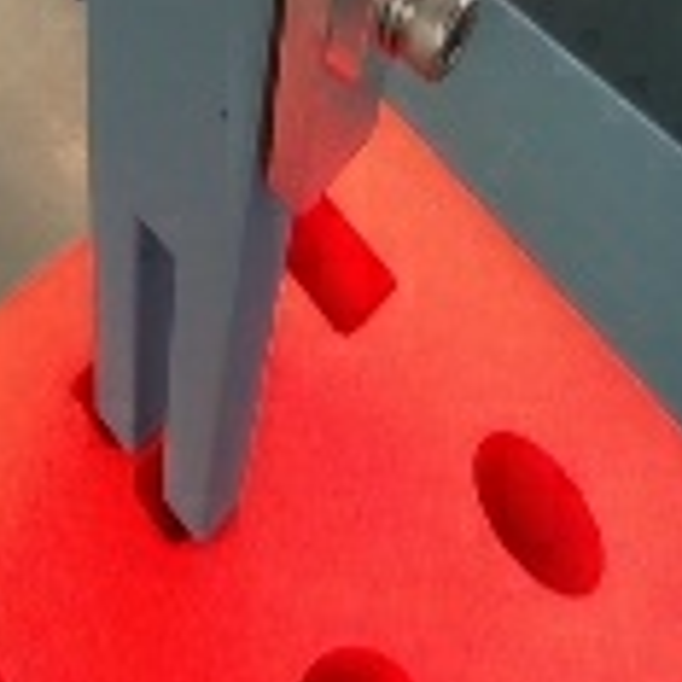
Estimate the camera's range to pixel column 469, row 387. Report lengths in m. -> 0.264
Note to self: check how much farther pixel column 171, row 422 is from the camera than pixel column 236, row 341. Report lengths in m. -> 0.029
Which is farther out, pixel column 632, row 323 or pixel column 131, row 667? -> pixel column 632, row 323
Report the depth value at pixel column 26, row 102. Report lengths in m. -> 0.323
